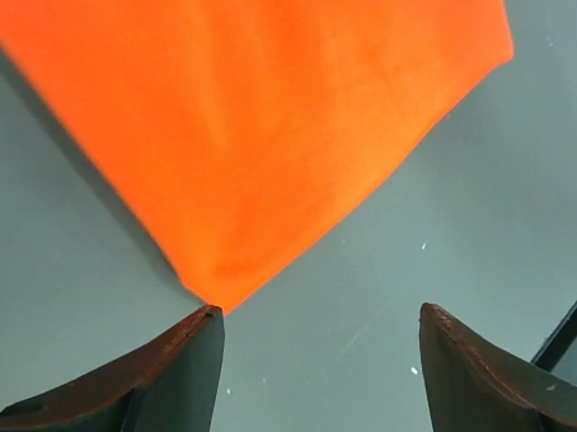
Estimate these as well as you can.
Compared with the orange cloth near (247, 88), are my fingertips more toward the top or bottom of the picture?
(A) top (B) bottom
(B) bottom
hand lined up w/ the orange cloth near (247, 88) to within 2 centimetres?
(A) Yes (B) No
(B) No
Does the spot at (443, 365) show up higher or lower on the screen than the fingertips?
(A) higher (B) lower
(B) lower
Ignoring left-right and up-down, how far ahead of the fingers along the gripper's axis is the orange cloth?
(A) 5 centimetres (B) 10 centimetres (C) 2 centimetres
(B) 10 centimetres
